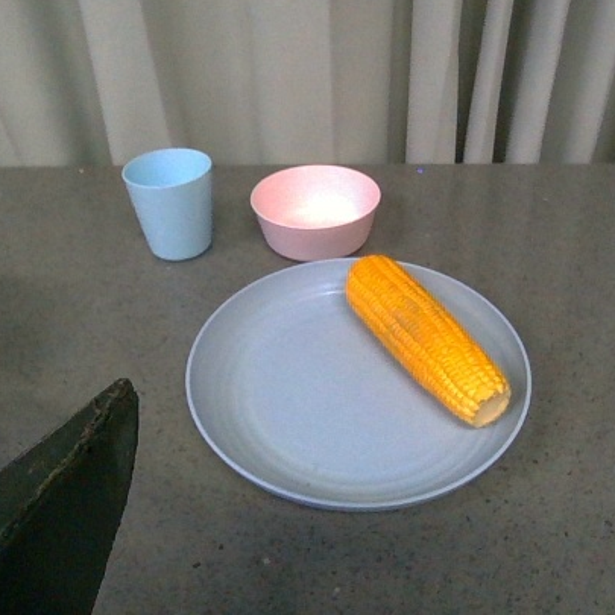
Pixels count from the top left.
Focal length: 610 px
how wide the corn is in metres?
0.047 metres

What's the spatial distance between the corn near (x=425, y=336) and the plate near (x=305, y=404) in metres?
0.092 metres

